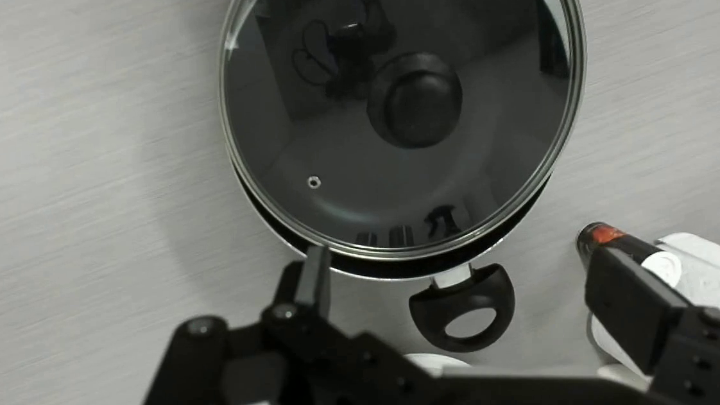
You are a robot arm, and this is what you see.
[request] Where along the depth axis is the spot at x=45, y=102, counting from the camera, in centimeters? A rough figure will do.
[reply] 41
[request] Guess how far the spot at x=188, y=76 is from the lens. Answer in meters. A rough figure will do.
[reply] 0.42
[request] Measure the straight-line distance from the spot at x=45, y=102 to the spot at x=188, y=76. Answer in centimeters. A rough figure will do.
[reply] 12
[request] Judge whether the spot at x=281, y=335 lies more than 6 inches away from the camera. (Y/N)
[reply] N
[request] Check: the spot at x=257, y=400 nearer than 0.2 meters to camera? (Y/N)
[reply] Y
